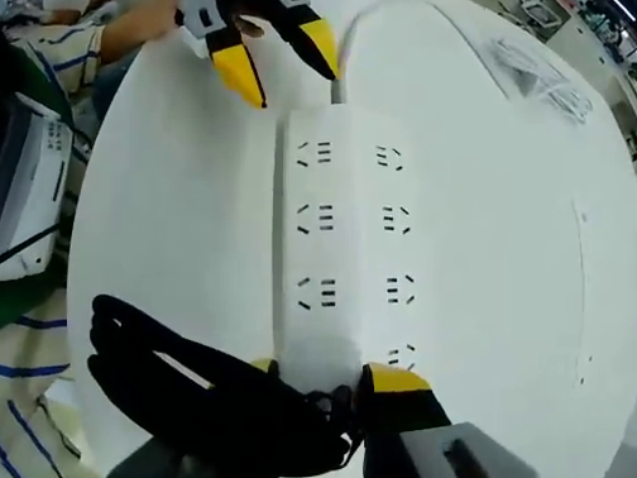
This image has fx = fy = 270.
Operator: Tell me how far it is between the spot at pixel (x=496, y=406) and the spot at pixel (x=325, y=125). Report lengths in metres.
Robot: The spot at pixel (x=325, y=125) lies at a distance from the spot at pixel (x=496, y=406) of about 0.286 m.
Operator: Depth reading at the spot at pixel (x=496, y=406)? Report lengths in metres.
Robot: In camera coordinates, the spot at pixel (x=496, y=406) has a depth of 0.176 m.
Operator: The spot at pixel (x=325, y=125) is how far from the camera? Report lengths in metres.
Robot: In camera coordinates, the spot at pixel (x=325, y=125) has a depth of 0.161 m.
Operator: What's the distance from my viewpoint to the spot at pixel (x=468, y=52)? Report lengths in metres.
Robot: The range from the camera to the spot at pixel (x=468, y=52) is 0.262 m.
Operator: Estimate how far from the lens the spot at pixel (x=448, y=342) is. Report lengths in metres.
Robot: The spot at pixel (x=448, y=342) lies at roughly 0.185 m from the camera.
